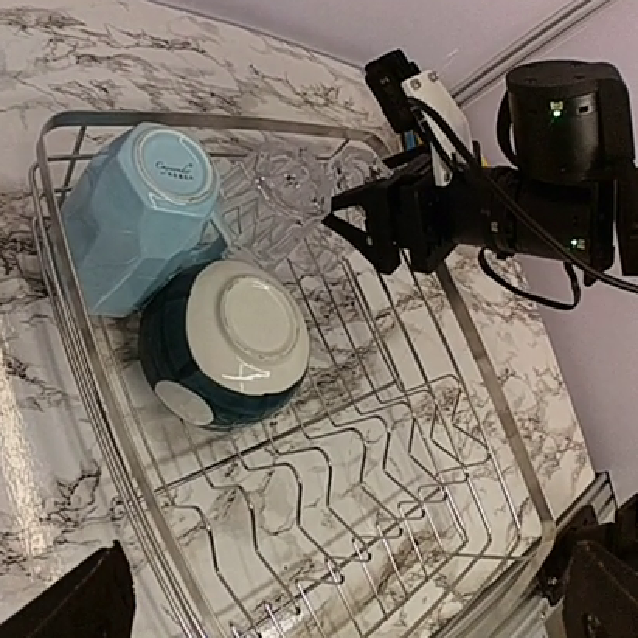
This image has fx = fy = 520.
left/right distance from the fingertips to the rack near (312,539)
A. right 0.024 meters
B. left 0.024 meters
B
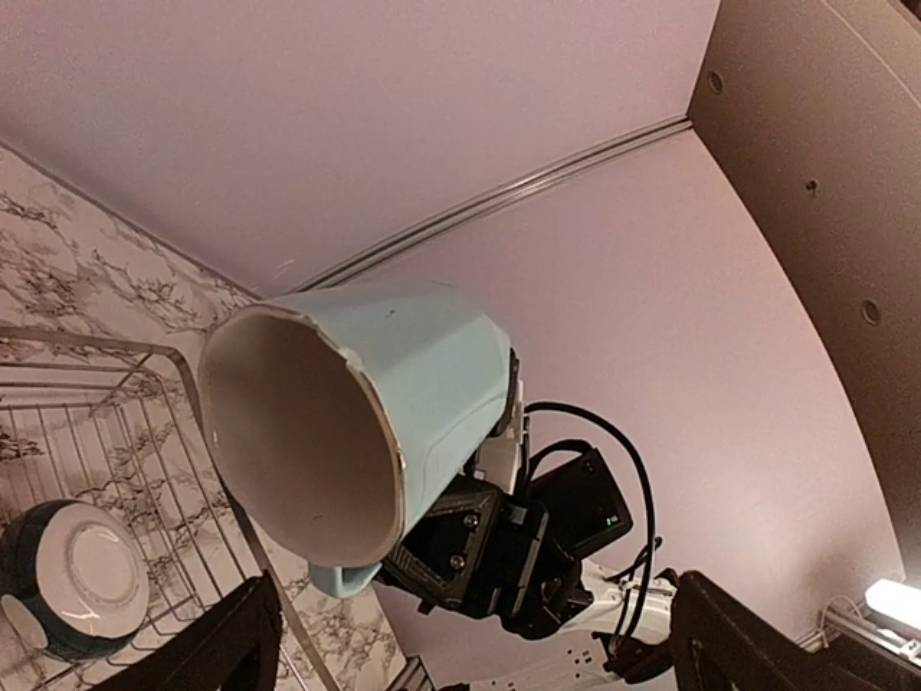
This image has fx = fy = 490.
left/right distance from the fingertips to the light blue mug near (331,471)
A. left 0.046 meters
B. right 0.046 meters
A
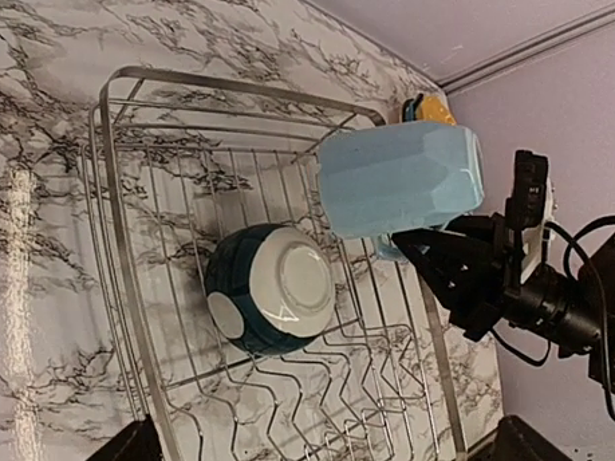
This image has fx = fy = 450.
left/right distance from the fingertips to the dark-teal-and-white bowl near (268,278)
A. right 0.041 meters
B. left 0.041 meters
B
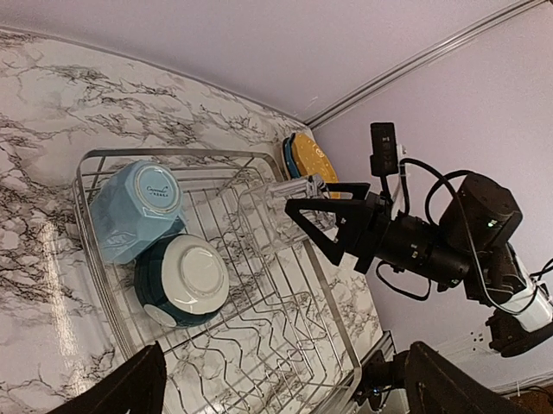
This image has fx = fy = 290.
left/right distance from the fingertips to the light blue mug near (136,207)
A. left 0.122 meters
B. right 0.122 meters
A
